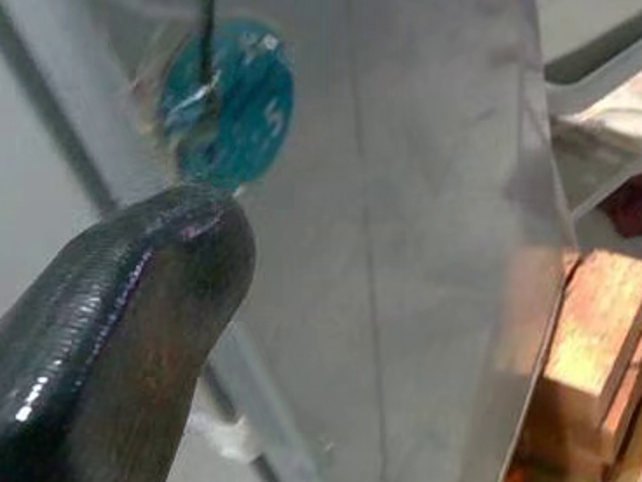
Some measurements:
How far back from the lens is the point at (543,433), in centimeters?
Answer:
82.9 cm.
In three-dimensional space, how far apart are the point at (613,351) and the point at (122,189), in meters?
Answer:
0.650 m.
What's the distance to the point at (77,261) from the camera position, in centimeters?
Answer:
7.5 cm.
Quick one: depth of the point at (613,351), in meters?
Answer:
0.759 m.
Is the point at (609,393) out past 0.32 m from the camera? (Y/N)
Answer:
Y.
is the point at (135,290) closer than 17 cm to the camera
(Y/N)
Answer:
Y.
